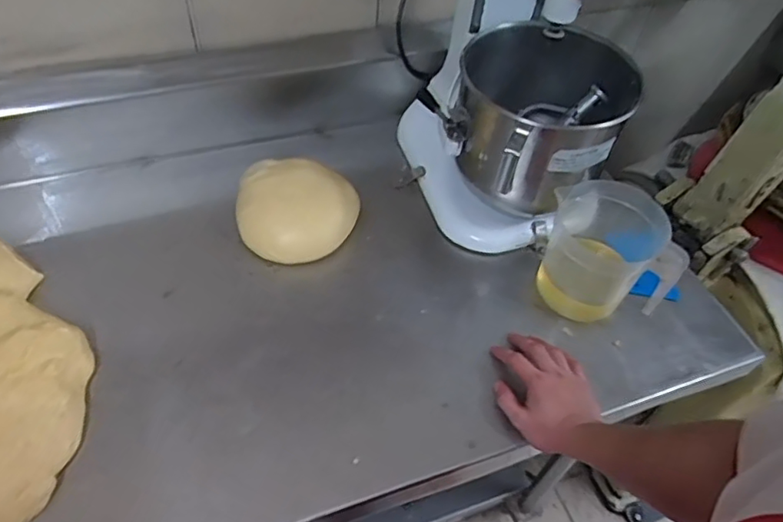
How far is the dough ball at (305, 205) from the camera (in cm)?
85.1
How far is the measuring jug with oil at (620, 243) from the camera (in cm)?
78.3
